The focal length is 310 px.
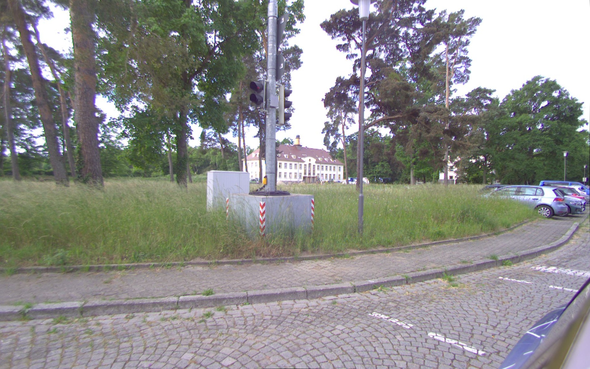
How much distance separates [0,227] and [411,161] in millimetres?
65272

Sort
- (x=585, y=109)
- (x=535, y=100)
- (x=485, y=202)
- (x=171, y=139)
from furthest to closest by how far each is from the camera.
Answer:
1. (x=535, y=100)
2. (x=585, y=109)
3. (x=171, y=139)
4. (x=485, y=202)

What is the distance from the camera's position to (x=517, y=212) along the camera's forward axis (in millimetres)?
10758

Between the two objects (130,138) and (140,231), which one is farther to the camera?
(130,138)

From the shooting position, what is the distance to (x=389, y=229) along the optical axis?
720cm

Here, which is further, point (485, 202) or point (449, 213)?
point (485, 202)

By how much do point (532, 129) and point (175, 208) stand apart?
9150 cm

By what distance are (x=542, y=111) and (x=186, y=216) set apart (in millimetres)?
88636

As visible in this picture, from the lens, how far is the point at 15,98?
36.8m

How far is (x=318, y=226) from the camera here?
6.48 m

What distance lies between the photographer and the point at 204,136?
5655 cm

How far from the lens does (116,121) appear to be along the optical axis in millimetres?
15038

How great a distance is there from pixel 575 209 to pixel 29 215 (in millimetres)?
20874

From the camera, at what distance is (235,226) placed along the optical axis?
5814 millimetres

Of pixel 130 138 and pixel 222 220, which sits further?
pixel 130 138

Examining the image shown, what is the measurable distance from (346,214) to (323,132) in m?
64.5

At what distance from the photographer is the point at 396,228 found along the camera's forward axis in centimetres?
739

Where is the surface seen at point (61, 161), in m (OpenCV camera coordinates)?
(-9.65, -0.80, 12.83)

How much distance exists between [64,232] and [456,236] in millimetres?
8436

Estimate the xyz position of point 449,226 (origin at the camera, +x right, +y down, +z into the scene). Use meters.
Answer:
(4.05, 1.11, 7.83)

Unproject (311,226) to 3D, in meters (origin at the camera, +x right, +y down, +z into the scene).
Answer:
(0.43, 0.92, 6.40)

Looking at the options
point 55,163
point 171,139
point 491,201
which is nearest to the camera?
point 491,201

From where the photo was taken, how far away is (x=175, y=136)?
1711cm
